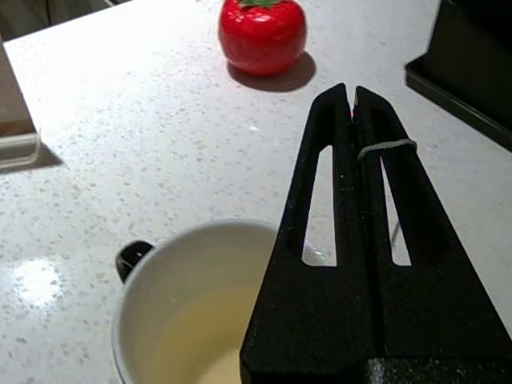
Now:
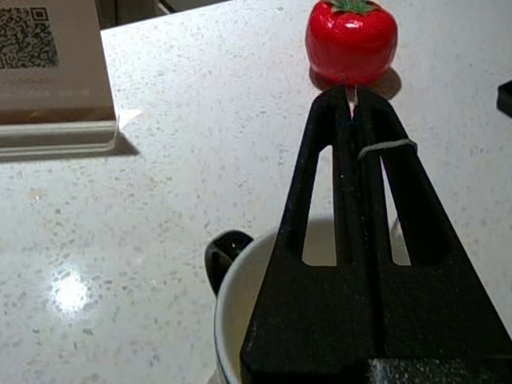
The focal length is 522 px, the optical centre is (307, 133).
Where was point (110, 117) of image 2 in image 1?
[30, 130]
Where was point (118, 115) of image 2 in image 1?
[38, 127]
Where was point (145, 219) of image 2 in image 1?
[71, 227]
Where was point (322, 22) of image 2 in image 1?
[231, 18]
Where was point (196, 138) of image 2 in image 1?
[118, 142]
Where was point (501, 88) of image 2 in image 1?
[407, 66]
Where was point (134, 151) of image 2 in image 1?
[57, 161]
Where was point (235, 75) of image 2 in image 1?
[154, 74]
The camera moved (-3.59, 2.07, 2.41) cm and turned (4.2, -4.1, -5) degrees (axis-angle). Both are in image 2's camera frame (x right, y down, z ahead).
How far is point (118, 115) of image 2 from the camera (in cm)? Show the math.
In image 1: (38, 127)
Lens distortion: small
With the camera's turn undone = (38, 127) rotated by (-4.2, 4.1, 5) degrees = (83, 144)
Parallax in x = 83 - 118 = -35 px
Pixels from centre = 83 - 307 = -224 px
Depth = (focal length * move right - pixels from centre * move ahead) / parallax = (522 * (-3.59) - (-224) * 2.41) / (-35) = (-1873.98 - (-539.84)) / (-35) = -1334.14 / (-35) = 38.1 cm
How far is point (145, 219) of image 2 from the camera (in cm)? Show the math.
In image 1: (71, 227)
Lens distortion: small
With the camera's turn undone = (71, 227) rotated by (-4.2, 4.1, 5) degrees = (103, 244)
Parallax in x = 103 - 145 = -42 px
Pixels from centre = 103 - 307 = -204 px
Depth = (focal length * move right - pixels from centre * move ahead) / parallax = (522 * (-3.59) - (-204) * 2.41) / (-42) = (-1873.98 - (-491.64)) / (-42) = -1382.34 / (-42) = 32.9 cm
